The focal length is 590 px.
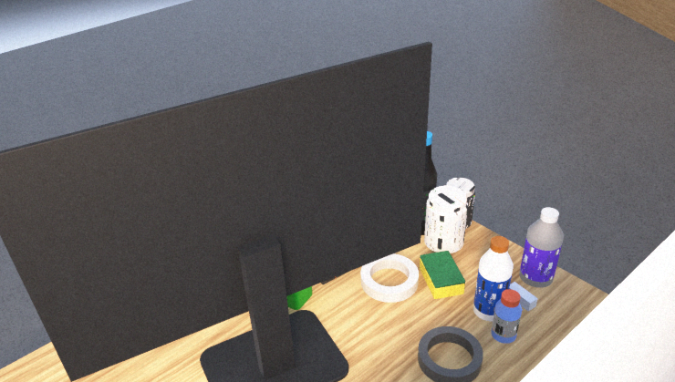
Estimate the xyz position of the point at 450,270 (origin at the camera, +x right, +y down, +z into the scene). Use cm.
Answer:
(21.4, 15.1, 112.0)

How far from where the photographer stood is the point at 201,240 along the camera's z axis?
2.579 ft

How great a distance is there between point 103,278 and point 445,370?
544 mm

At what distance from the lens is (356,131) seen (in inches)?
32.31

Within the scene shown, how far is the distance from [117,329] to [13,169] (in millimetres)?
278

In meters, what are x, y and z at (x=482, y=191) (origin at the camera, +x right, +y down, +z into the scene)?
(0.703, 0.005, 2.867)

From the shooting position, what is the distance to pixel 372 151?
0.854 meters

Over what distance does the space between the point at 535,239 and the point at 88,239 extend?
75.6 centimetres

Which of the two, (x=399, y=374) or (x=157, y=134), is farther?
(x=399, y=374)

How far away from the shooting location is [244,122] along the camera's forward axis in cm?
72.8

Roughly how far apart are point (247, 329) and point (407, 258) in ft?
1.118

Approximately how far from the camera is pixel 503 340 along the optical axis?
101.5 cm

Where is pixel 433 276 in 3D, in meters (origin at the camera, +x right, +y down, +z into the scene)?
(0.181, 0.161, 1.108)

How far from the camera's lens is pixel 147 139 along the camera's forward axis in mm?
677

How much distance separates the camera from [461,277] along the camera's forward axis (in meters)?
1.103

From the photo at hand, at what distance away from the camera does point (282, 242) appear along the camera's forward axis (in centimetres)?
85.8

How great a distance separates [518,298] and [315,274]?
0.341m

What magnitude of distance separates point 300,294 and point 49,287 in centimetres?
47.4

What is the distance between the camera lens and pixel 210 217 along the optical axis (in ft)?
2.541
